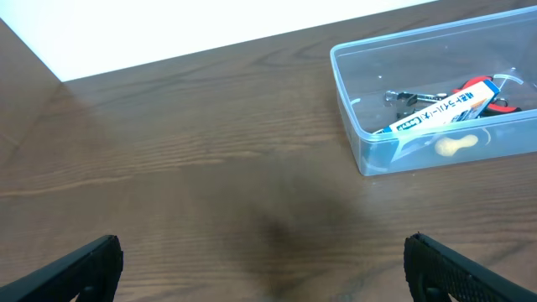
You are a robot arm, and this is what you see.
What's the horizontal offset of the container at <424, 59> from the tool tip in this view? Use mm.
Around 240mm right.
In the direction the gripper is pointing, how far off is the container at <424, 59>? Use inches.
About 14.7in, forward only.
